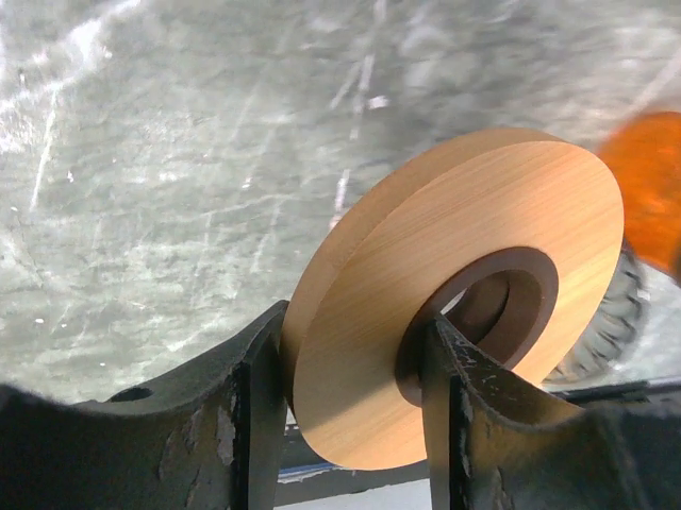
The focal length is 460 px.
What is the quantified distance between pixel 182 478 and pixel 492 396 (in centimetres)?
4.8

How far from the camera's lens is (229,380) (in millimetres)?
85

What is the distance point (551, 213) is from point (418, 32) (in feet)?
0.415

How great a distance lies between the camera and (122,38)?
0.606 feet

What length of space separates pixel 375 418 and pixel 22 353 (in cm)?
22.5

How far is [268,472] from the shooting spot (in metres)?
0.112

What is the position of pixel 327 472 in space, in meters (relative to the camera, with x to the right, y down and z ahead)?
(-0.011, 0.194, 0.409)

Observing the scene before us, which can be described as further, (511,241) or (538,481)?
(511,241)

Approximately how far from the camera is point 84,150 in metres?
0.207

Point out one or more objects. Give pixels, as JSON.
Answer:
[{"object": "ring", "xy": [460, 244]}]

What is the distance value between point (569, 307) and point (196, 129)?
172 millimetres

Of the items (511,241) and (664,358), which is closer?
(511,241)

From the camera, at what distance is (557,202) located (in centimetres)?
11.9

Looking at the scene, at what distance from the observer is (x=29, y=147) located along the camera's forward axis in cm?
20.1

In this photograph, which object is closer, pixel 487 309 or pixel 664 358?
pixel 487 309

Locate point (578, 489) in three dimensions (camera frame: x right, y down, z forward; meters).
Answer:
(0.022, 0.022, 0.040)

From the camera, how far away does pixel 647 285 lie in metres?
0.366

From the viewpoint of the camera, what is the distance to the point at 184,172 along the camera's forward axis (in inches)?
8.75
